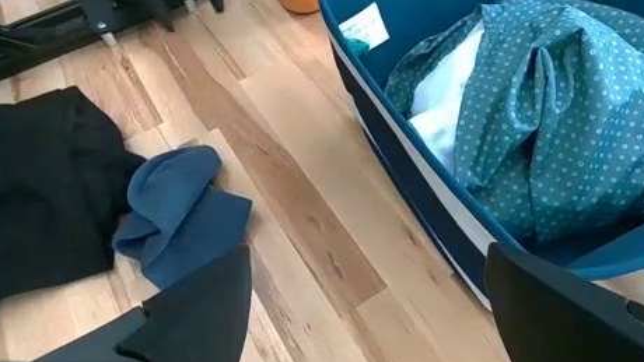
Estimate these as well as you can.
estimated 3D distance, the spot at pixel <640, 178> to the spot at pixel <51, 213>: 44 cm.
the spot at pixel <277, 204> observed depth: 40 cm.
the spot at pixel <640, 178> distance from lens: 30 cm.
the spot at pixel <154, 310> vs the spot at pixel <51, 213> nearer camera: The spot at pixel <154, 310>.
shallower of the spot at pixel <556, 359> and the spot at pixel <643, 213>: The spot at pixel <556, 359>.
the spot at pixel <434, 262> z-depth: 36 cm.
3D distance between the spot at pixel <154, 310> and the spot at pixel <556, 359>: 7 cm.
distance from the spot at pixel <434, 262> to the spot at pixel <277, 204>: 14 cm.
